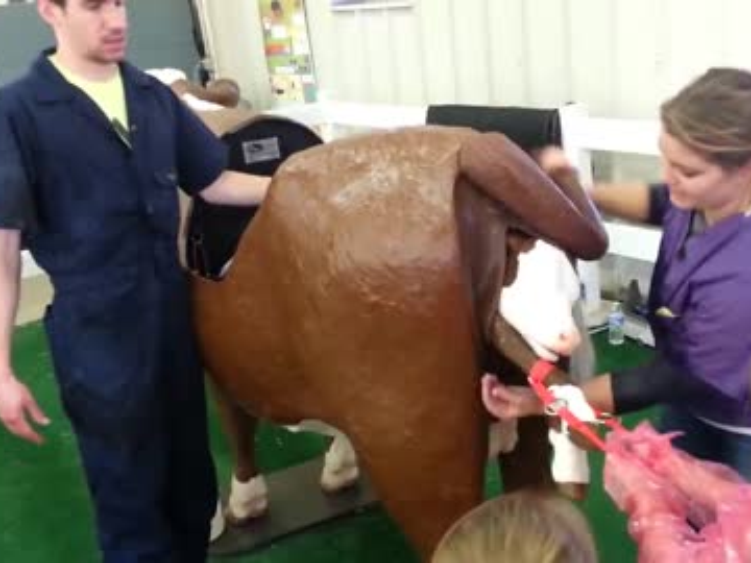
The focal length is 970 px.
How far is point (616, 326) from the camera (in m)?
3.42
